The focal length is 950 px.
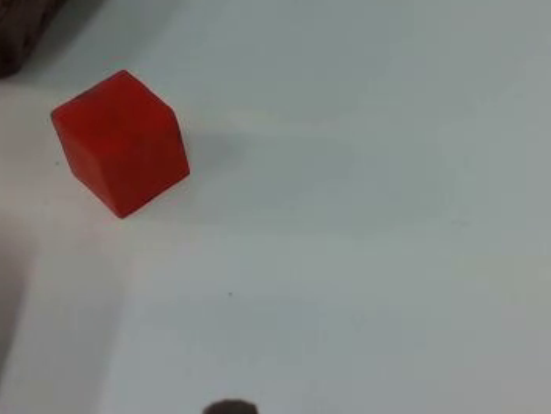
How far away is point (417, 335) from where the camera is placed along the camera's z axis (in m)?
0.447

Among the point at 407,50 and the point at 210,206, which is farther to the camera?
the point at 407,50

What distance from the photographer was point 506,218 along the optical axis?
487 mm

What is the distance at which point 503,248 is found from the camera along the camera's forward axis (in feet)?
1.560

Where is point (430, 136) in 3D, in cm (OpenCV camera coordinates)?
(8.7, -4.0, 53.0)

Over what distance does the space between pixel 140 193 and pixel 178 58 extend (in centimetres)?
12.1

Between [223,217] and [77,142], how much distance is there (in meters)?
0.085

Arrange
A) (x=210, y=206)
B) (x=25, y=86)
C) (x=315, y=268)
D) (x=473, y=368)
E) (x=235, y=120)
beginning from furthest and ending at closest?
(x=25, y=86), (x=235, y=120), (x=210, y=206), (x=315, y=268), (x=473, y=368)

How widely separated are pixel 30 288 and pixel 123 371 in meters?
0.074

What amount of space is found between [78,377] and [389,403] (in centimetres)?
14.6

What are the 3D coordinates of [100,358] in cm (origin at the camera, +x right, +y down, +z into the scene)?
(-8.3, 7.2, 45.5)

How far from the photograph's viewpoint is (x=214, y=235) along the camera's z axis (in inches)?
19.60

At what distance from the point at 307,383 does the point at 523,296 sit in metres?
0.113

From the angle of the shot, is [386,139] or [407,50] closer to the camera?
[386,139]

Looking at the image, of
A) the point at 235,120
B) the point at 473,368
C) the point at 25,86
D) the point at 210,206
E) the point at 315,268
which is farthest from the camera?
the point at 25,86

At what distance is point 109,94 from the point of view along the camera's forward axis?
0.507 meters

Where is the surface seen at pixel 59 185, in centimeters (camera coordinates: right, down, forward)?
(-12.0, -1.2, 53.1)

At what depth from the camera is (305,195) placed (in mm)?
511

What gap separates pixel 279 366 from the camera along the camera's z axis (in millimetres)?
442

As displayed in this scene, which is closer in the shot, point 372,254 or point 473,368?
point 473,368

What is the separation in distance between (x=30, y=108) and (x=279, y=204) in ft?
0.570

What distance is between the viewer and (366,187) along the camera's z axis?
1.673ft

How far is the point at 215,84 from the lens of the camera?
57.4 cm
